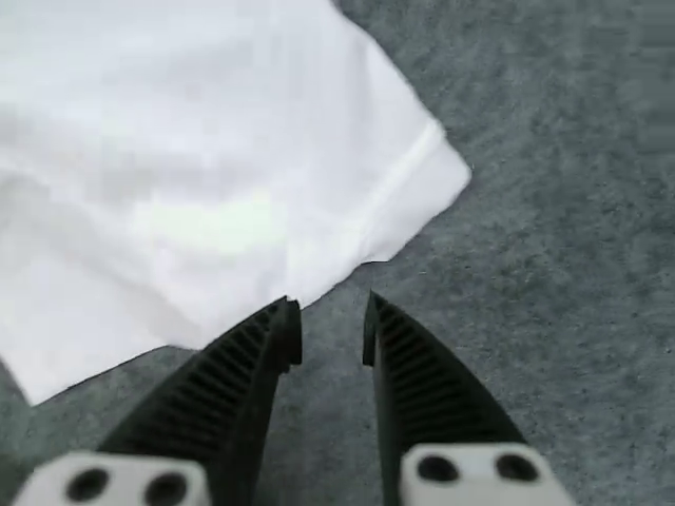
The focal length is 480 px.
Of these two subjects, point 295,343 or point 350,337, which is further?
point 350,337

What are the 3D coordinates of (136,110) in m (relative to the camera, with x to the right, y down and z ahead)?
(-0.074, -0.052, 0.183)

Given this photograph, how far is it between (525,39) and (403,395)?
15.5cm

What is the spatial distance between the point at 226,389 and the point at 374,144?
5.03 inches

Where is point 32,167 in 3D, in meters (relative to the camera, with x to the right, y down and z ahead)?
(-0.117, -0.031, 0.189)

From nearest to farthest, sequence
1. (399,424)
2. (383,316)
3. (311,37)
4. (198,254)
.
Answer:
(399,424), (383,316), (311,37), (198,254)

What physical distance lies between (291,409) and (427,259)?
0.340ft

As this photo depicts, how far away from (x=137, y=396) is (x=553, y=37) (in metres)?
0.243

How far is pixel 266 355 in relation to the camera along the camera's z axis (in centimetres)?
11.0

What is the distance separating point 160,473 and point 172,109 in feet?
0.476

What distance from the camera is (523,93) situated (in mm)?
193

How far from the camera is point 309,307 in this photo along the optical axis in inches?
8.75

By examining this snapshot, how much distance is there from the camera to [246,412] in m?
0.092

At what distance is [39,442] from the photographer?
0.795ft

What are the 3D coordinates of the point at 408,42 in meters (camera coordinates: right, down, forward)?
(0.029, -0.077, 0.182)

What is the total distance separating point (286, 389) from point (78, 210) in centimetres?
12.5

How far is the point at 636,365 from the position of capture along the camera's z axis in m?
0.249

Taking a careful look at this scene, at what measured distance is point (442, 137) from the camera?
19.7 centimetres

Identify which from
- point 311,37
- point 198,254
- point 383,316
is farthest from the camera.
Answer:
point 198,254

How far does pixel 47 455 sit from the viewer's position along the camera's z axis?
24.6 centimetres

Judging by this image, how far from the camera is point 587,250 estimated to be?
22.2 cm

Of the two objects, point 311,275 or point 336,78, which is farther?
point 311,275

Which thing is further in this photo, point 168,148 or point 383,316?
point 168,148
